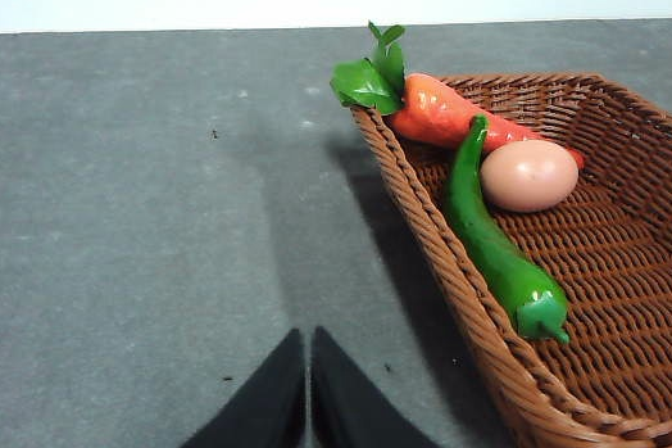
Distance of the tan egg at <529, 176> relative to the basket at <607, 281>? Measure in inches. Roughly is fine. 3 inches.
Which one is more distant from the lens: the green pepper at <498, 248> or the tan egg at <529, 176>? The tan egg.
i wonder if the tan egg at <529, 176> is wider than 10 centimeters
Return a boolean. False
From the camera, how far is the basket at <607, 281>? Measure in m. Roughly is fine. 0.32 meters.
